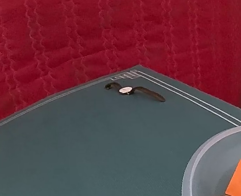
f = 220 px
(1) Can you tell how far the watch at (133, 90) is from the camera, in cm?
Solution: 48
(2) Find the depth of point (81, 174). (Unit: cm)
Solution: 28
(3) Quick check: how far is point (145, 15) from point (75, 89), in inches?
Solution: 12
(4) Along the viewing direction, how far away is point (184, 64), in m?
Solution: 0.75
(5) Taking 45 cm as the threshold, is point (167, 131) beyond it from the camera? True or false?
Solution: False
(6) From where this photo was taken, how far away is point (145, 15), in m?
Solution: 0.65
